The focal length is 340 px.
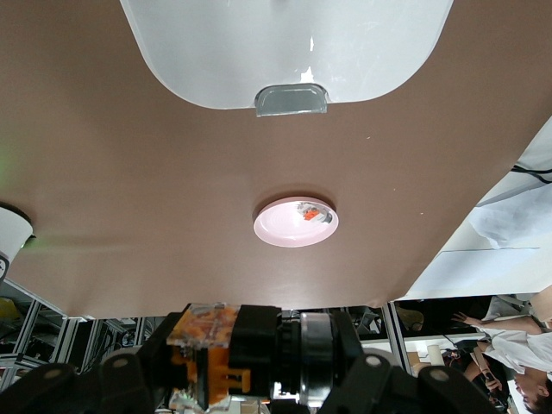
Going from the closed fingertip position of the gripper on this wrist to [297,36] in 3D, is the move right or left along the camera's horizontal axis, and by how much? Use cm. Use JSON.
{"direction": "right", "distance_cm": 2.4}

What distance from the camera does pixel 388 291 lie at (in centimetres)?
115.8

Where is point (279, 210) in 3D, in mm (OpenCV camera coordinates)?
(2, 0, 692)

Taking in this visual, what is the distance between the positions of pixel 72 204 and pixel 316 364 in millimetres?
678

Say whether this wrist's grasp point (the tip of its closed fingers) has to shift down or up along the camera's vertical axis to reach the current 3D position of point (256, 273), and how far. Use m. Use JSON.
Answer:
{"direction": "down", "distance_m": 0.121}

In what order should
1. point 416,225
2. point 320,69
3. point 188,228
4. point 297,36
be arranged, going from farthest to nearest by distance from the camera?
point 416,225
point 188,228
point 320,69
point 297,36

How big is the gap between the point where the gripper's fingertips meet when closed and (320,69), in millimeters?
212

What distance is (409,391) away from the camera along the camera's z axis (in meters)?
0.10

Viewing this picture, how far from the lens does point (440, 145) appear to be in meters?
0.57

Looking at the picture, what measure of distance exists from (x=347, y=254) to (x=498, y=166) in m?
0.41

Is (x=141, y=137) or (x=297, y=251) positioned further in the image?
(x=297, y=251)

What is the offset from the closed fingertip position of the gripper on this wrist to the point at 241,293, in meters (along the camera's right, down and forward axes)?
(-0.113, 0.209, 0.927)

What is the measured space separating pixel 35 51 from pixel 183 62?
10.58 inches

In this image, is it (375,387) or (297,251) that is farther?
(297,251)

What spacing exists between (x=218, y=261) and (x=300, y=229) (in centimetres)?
26.4

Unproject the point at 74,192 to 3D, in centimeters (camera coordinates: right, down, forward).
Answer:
(-38.1, -3.3, 61.9)

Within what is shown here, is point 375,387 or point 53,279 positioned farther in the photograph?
point 53,279

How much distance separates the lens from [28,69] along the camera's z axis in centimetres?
41.5

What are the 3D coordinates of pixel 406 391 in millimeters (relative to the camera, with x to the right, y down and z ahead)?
(40, 57, 104)

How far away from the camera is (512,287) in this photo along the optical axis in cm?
122.2

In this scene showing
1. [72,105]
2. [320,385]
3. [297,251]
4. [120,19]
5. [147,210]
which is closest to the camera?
[320,385]

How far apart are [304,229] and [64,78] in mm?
519

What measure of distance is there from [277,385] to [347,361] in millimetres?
28

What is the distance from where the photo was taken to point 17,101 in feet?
1.48

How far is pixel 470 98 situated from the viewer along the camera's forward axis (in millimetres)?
495

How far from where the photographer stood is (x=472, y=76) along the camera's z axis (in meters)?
0.46

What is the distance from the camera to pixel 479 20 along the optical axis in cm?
39.9
